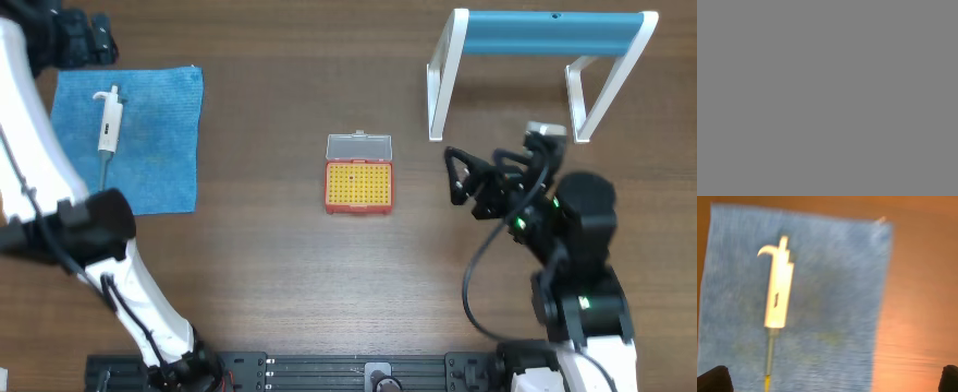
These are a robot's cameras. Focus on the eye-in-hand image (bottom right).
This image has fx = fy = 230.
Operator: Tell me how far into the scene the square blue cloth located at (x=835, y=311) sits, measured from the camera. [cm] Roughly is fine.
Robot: Its depth is about 36 centimetres.
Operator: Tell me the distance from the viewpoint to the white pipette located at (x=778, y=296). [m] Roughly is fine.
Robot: I'd estimate 0.34 metres.
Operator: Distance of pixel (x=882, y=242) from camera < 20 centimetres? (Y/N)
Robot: N
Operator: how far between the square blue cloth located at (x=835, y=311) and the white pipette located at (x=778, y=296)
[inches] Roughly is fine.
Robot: My estimate is 4 inches.
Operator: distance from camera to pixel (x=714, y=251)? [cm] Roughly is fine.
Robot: The camera is 36 centimetres from pixel (x=714, y=251).
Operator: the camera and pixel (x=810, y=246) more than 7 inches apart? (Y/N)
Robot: Y
